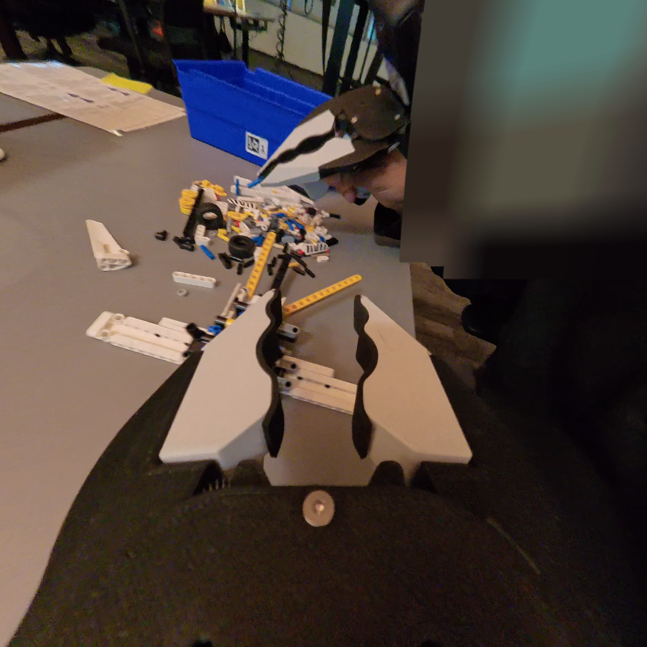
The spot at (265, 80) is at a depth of 0.568 meters.
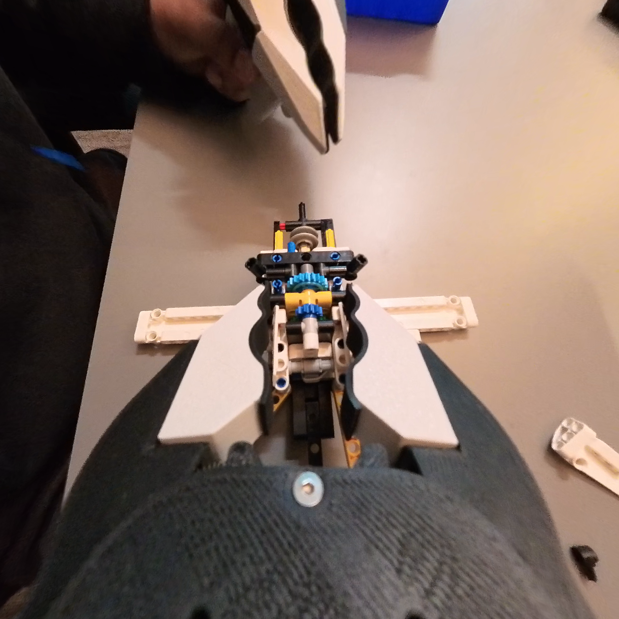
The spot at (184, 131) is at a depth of 0.236 meters.
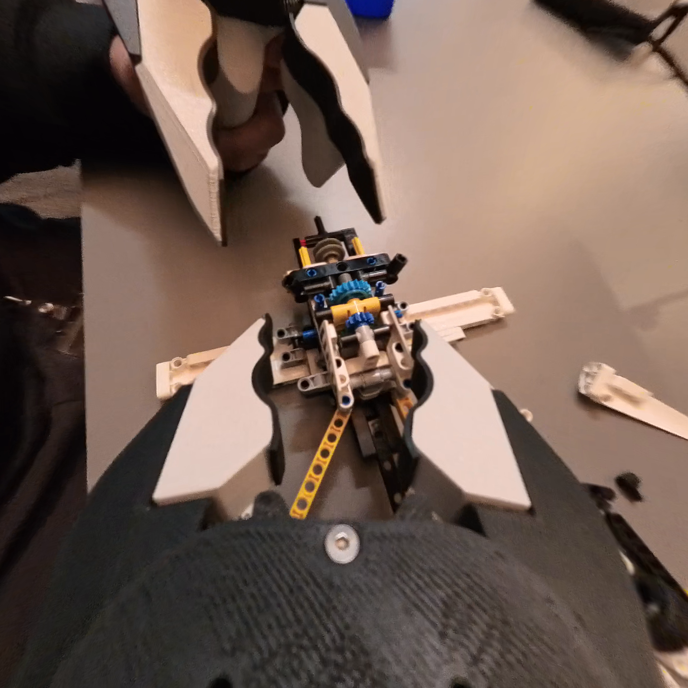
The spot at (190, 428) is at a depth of 0.075 meters.
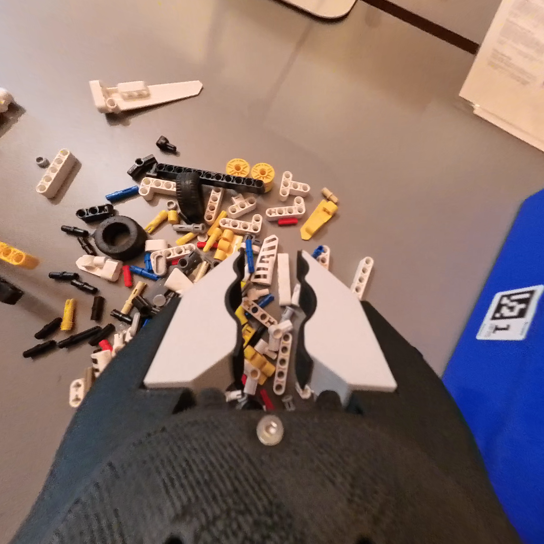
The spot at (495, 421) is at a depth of 0.115 meters.
